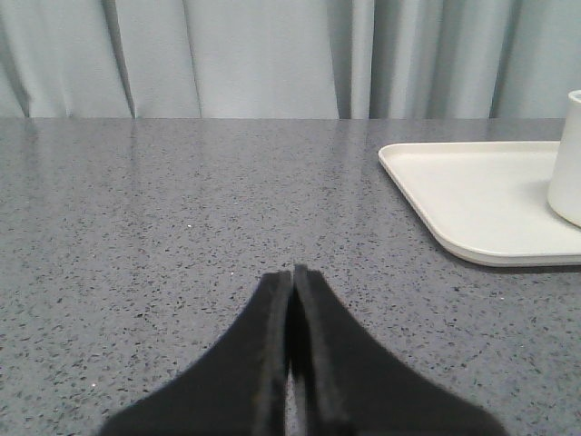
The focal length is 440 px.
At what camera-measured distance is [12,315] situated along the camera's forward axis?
0.232 meters

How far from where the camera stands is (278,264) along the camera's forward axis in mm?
278

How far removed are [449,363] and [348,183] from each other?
21.6 cm

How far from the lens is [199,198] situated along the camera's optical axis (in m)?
0.367

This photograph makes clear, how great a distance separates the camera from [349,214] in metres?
0.342

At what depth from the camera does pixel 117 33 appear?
55.8 cm

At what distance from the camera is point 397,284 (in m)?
0.259

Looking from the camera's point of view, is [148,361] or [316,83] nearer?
[148,361]

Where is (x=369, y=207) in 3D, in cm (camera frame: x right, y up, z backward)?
(6.3, -0.8, -35.4)

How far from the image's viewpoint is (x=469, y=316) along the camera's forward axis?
23.5 cm

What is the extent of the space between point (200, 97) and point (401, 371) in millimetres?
567

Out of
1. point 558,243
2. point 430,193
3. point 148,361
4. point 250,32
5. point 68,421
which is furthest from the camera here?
point 250,32

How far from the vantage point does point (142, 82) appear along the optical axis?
0.579m

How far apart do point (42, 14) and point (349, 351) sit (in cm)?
60.7

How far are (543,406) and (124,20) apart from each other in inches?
22.06

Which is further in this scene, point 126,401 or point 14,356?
point 14,356

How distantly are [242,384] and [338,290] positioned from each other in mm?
193

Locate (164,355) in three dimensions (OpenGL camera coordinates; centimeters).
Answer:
(-5.9, -7.3, -20.7)

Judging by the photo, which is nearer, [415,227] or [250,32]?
[415,227]

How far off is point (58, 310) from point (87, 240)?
0.247 feet

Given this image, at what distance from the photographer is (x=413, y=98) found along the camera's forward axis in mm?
627

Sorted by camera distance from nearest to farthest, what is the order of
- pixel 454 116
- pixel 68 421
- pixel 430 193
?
pixel 68 421 → pixel 430 193 → pixel 454 116

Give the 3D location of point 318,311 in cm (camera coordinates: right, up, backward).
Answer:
(0.6, -2.4, -9.4)
